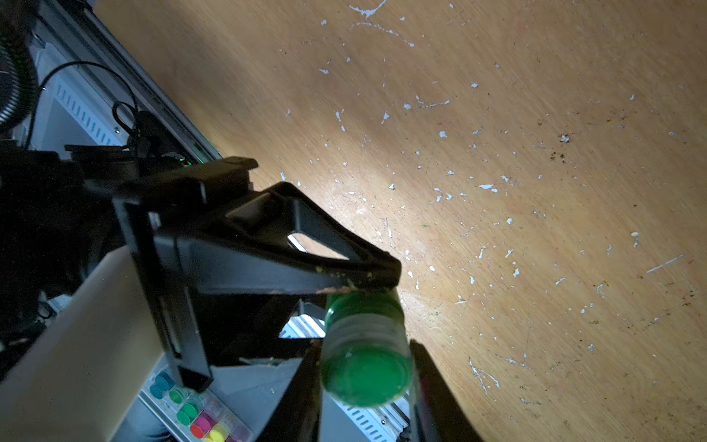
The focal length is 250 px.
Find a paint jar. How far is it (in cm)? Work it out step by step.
Position in the image: (366, 360)
Edges: (321, 354), (408, 344)
Apparent span = sqrt((408 - 321)**2 + (354 - 344)**2) = 88 px
Real span ~ 2.9 cm
Distance from the camera = focal length * real span / apparent span = 250 * 2.9 / 88 = 8.2 cm
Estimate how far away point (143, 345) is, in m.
0.101
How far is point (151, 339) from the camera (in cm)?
10.5
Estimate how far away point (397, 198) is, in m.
0.305
